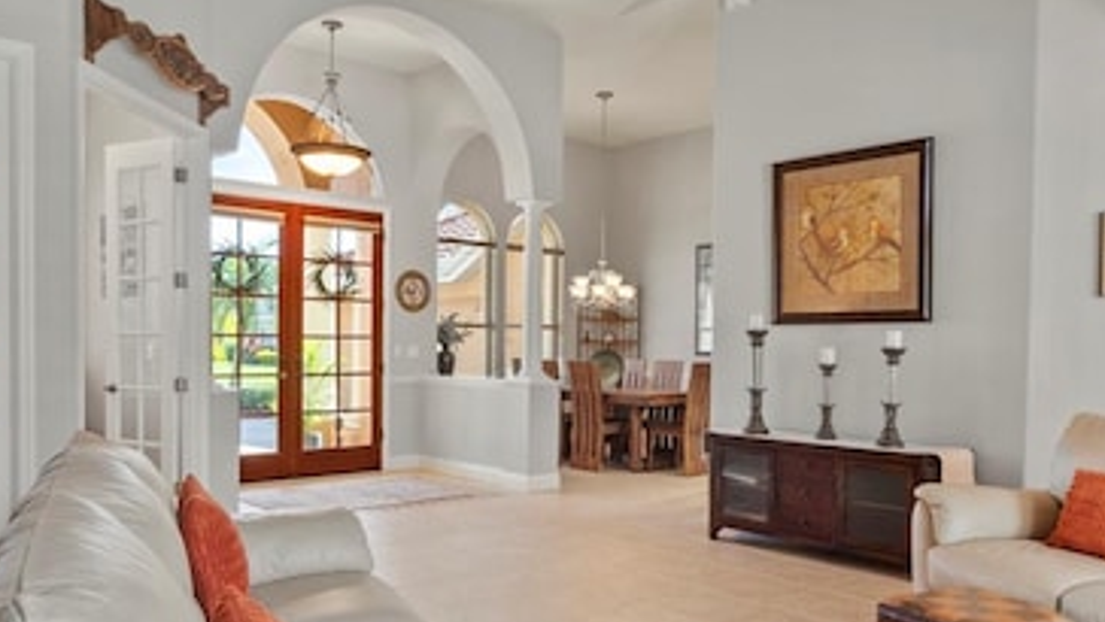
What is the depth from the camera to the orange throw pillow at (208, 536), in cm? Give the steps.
Edge pixels: (187, 475), (218, 602)
Real size across the view: about 30.2 cm
Apparent size = sqrt((218 - 187)^2 + (602 - 475)^2) = 131 px
Focal length: about 940 px
Distance = focal length * real size / apparent size = 940 * 30.2 / 131 = 216.7 cm
